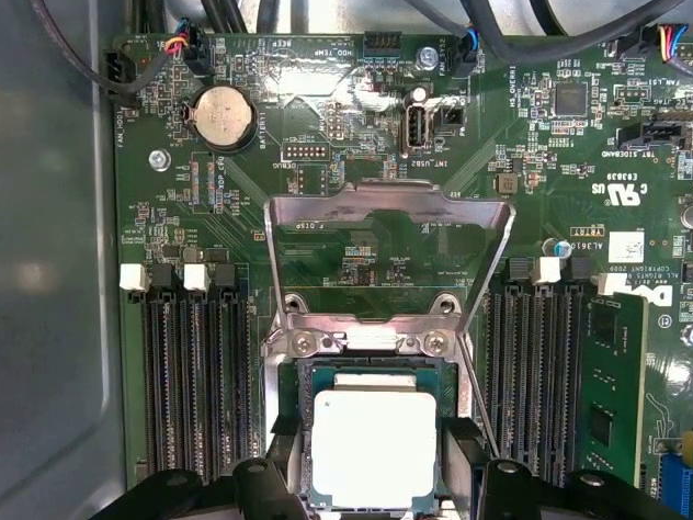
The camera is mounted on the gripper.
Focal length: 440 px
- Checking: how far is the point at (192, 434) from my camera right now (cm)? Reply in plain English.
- The point at (192, 434) appears at a camera distance of 15.9 cm.
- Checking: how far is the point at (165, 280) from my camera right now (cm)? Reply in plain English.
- The point at (165, 280) appears at a camera distance of 14.0 cm.
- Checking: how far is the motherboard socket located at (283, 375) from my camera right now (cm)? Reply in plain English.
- The motherboard socket located at (283, 375) appears at a camera distance of 15.8 cm.
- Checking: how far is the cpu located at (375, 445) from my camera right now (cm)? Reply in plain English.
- The cpu located at (375, 445) appears at a camera distance of 14.9 cm.
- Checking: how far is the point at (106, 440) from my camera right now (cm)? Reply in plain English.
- The point at (106, 440) appears at a camera distance of 15.2 cm.
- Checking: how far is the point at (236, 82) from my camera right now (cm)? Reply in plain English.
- The point at (236, 82) appears at a camera distance of 15.5 cm.
